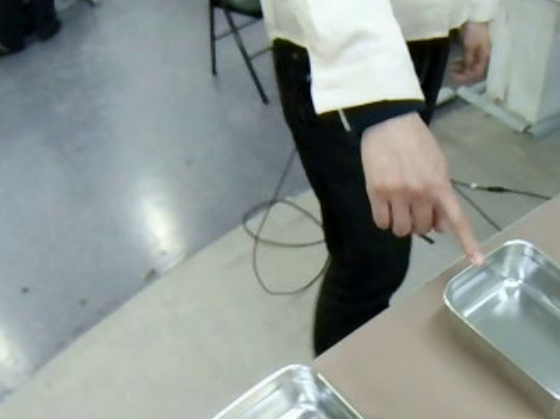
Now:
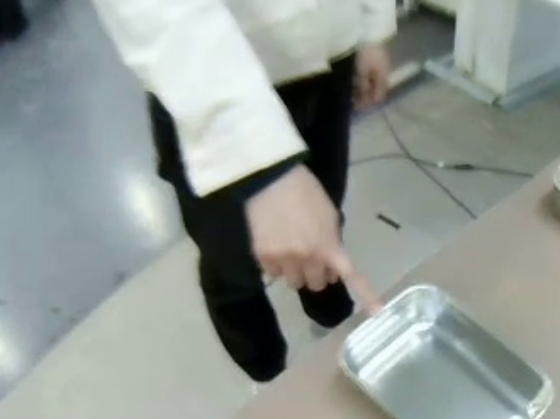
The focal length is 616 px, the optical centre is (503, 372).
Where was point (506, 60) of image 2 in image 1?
[539, 88]
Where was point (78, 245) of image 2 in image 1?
[109, 240]
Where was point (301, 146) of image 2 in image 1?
[419, 94]
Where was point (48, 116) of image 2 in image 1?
[80, 115]
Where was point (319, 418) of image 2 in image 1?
[415, 357]
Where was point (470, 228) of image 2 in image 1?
[550, 204]
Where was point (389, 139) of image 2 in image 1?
hidden
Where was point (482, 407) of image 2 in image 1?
out of view
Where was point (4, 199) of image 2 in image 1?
[32, 191]
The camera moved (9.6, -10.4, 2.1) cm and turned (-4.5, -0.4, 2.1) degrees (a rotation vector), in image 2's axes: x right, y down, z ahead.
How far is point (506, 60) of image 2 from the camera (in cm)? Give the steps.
In image 1: (539, 88)
Lens distortion: too large to triangulate
Depth ≈ 203.0 cm
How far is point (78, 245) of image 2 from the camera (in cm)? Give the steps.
In image 1: (109, 240)
Lens distortion: too large to triangulate
Depth ≈ 170.6 cm
